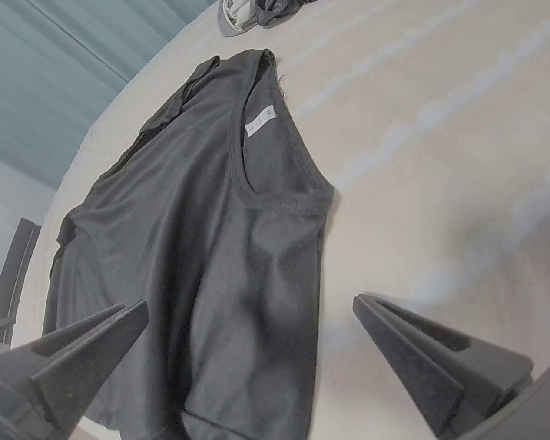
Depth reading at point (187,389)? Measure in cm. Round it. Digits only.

12

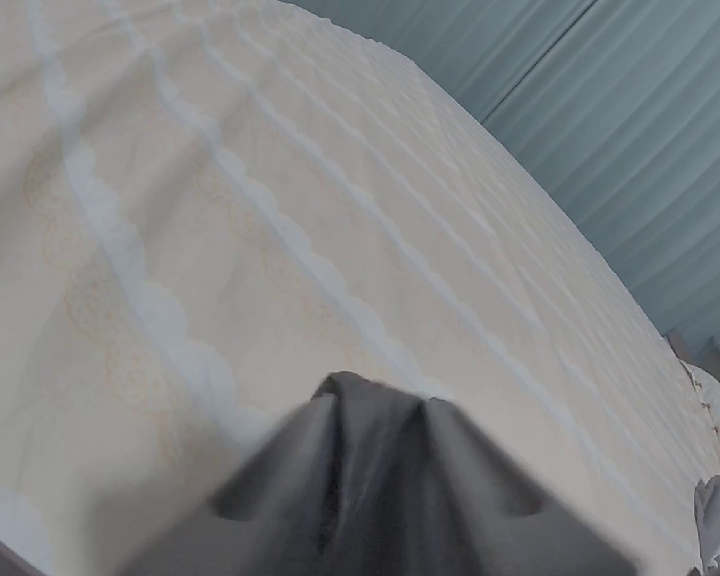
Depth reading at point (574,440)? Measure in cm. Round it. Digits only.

21

